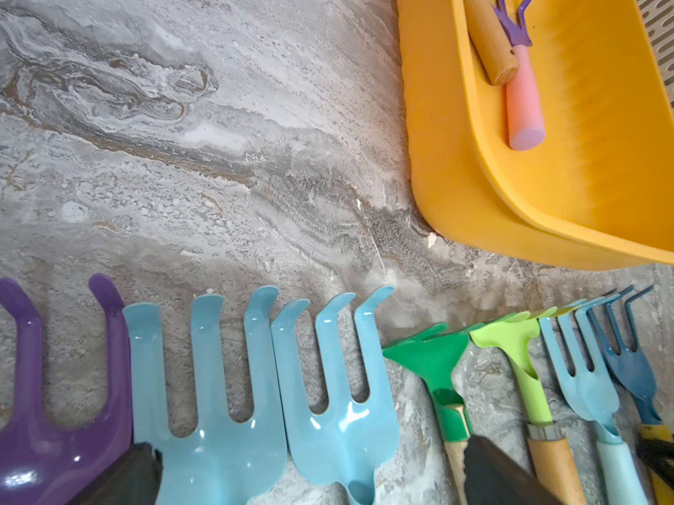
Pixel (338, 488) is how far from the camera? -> 6.2 in
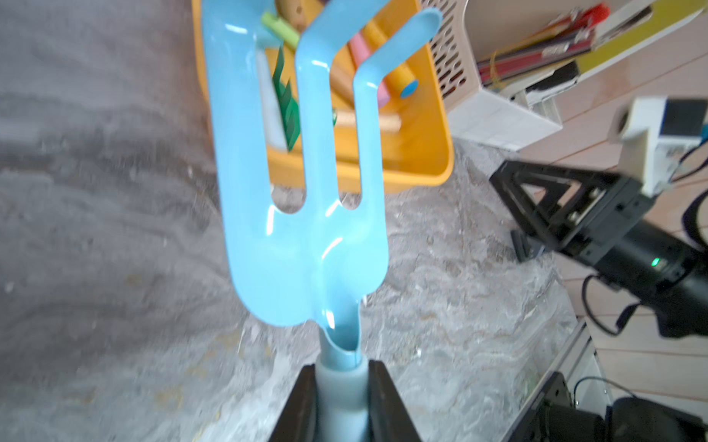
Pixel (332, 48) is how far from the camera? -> 3.8 in
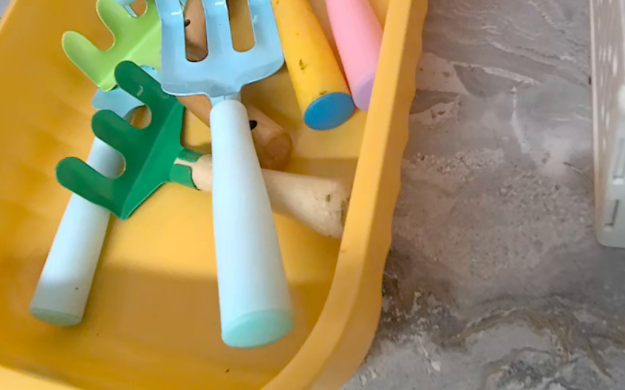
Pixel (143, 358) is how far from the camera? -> 9.6 in
